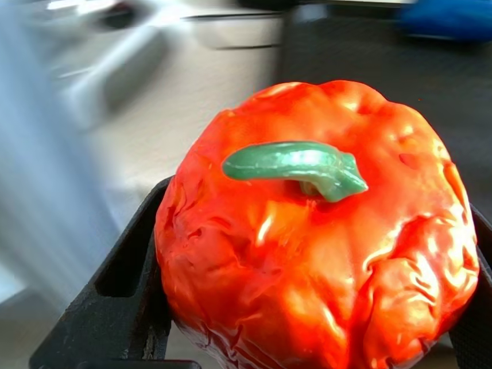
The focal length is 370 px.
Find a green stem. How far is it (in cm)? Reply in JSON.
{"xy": [308, 161], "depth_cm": 6.6}
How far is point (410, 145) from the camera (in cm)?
8.1
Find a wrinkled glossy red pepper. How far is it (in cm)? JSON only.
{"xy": [321, 270], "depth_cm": 6.3}
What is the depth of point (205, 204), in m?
0.072
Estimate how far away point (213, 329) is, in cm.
6.9
